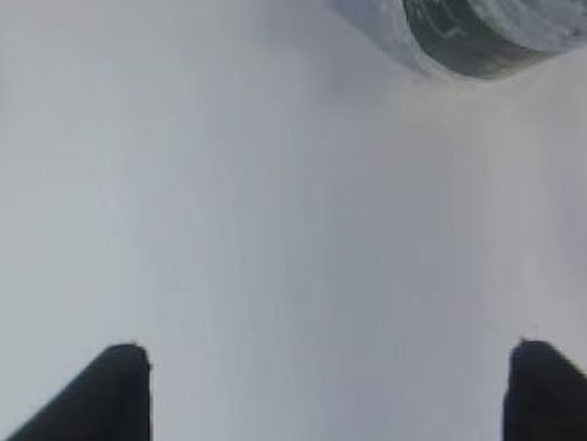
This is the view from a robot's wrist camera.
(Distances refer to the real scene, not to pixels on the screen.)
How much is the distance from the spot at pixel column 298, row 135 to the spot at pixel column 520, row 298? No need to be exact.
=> Approximately 0.10 meters.
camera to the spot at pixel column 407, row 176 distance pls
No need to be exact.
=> Roughly 0.31 meters from the viewpoint.
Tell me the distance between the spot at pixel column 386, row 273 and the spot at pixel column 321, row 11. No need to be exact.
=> It's about 0.10 meters.
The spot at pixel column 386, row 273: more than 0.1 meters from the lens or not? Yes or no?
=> Yes.
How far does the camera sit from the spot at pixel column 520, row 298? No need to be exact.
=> Somewhere near 0.32 meters.
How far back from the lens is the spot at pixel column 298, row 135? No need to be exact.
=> It's 0.30 meters away.
